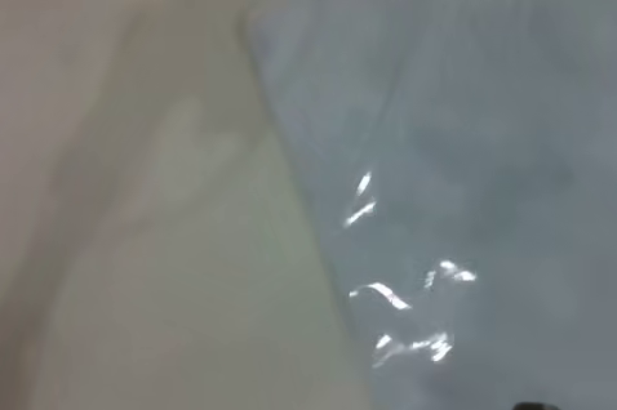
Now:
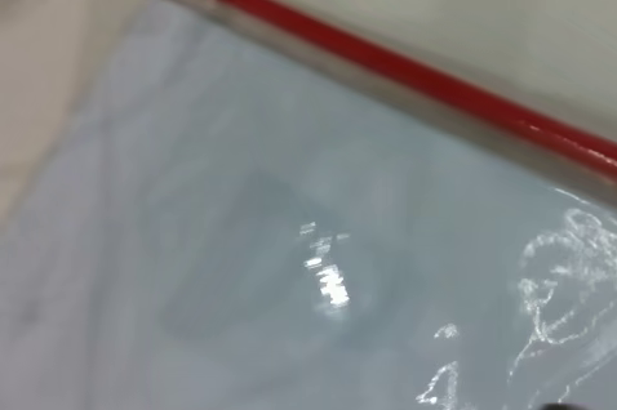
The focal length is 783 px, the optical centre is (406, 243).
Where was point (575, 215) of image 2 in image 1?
out of view
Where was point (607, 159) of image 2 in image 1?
out of view
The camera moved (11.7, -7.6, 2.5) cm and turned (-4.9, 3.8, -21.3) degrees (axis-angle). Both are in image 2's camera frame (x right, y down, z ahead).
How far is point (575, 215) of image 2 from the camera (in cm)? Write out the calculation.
Match in image 1: out of view, so can't triangulate
Depth ≈ 21.6 cm
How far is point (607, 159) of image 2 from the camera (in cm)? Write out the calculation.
Match in image 1: out of view, so can't triangulate
Depth ≈ 22.0 cm
